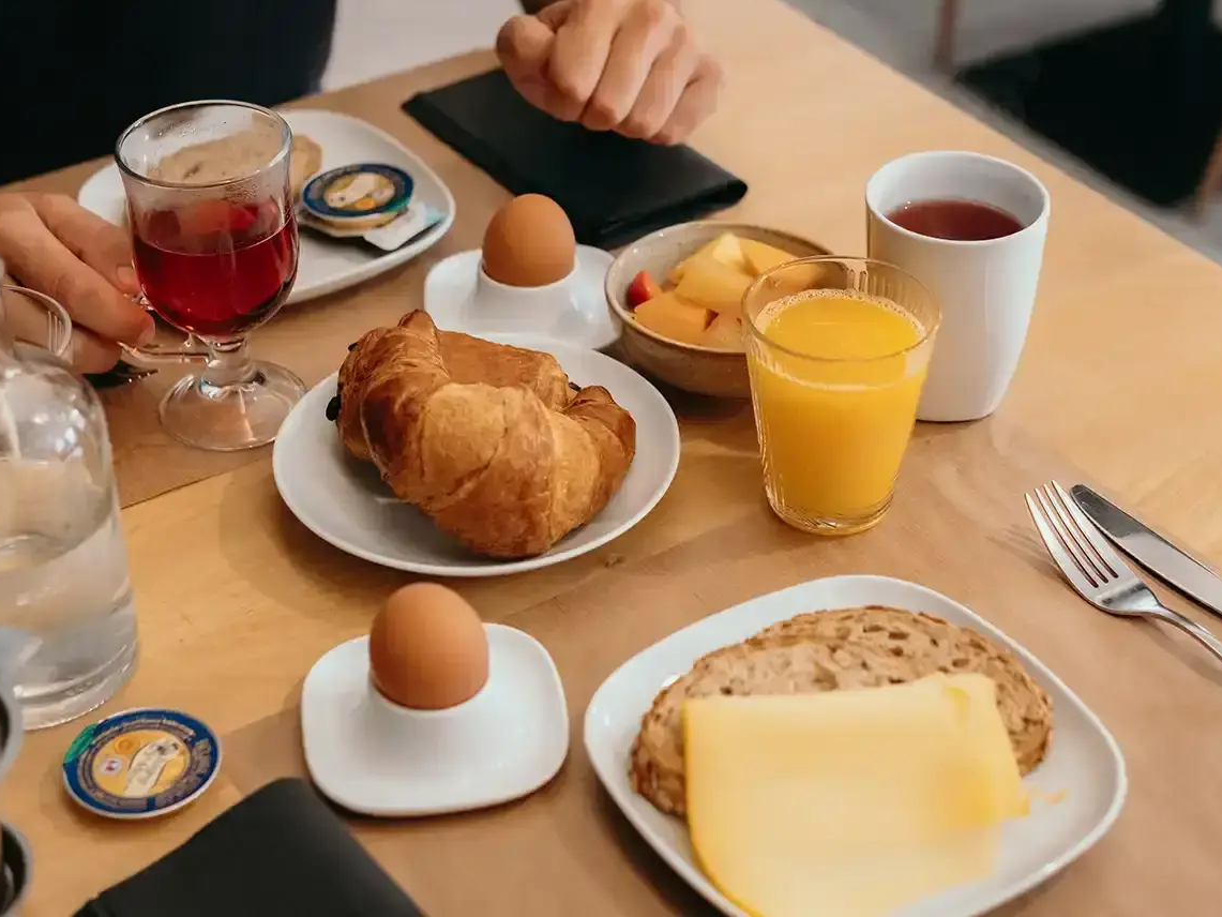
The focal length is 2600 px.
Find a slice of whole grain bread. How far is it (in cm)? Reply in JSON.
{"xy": [834, 670], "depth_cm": 91.6}
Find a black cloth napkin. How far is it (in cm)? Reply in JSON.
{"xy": [574, 161], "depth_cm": 125.0}
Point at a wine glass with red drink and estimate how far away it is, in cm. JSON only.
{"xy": [215, 258], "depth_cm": 103.2}
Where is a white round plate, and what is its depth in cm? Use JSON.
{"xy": [408, 530], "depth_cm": 101.1}
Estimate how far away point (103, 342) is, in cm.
106.7
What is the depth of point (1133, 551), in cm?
99.6
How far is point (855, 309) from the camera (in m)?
1.044
